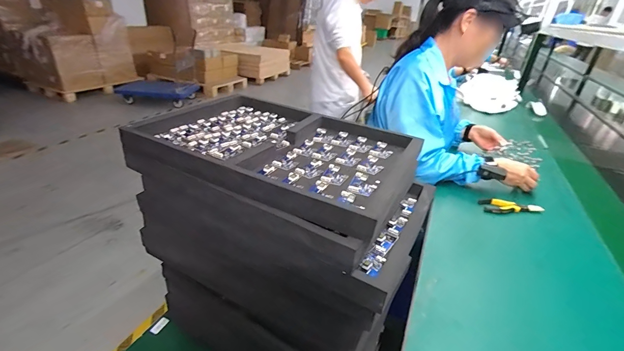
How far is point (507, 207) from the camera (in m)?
0.825
